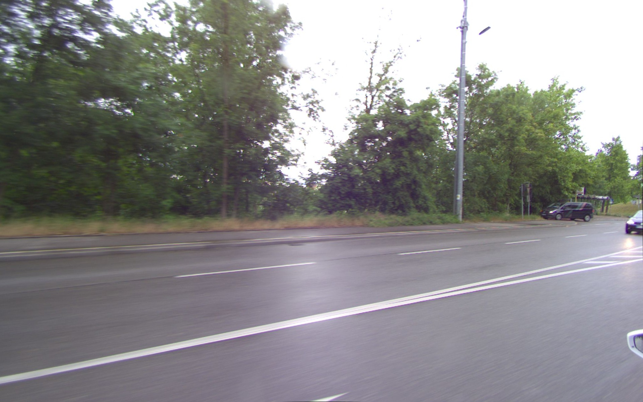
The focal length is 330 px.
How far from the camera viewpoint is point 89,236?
1004 cm

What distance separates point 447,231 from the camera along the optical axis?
1563cm

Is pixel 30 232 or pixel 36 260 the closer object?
pixel 36 260

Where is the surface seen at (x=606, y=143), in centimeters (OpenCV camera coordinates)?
(4936, -999, 5751)

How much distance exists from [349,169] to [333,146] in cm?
155

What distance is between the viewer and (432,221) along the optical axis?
64.4ft

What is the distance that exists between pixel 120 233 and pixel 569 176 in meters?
46.3

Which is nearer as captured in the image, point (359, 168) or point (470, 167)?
point (359, 168)

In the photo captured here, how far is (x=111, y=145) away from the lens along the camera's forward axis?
1275 cm

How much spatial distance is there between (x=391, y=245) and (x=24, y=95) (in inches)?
493

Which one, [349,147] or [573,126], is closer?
[349,147]

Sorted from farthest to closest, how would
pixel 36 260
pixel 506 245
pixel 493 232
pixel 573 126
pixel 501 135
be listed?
1. pixel 573 126
2. pixel 501 135
3. pixel 493 232
4. pixel 506 245
5. pixel 36 260

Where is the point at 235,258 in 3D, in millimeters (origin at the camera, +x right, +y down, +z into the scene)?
(-2131, 1267, 7972)

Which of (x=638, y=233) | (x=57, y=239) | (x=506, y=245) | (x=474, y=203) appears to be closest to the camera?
(x=57, y=239)

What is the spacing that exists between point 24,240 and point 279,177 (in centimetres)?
1057

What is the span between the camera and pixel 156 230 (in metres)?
11.6

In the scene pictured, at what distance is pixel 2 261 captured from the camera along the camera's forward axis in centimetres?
729

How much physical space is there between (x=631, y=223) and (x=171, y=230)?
25.8 m

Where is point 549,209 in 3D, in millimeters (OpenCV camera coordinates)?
(22920, 568, 33465)

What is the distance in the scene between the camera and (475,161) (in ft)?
78.3

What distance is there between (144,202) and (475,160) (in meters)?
21.3

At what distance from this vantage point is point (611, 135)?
57.3 meters

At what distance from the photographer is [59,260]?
744 centimetres
